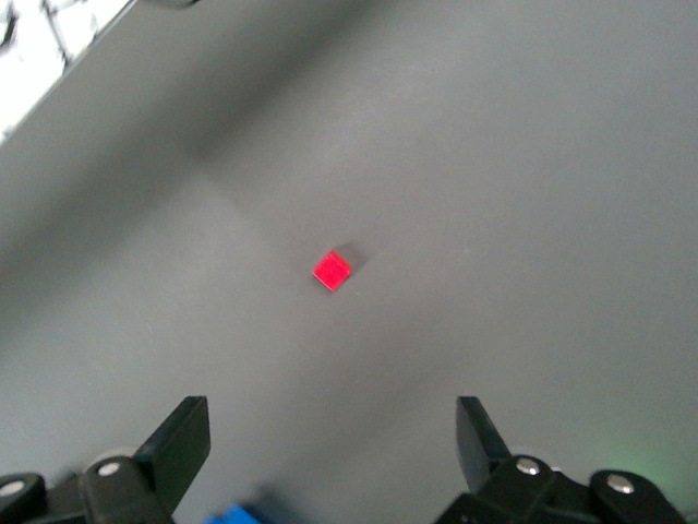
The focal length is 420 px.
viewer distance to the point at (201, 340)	60 cm.
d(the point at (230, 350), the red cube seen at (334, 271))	19 cm.
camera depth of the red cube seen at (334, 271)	58 cm.
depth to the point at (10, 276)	59 cm.
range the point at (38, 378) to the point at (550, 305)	75 cm.
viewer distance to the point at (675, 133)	54 cm.
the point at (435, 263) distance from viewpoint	58 cm.
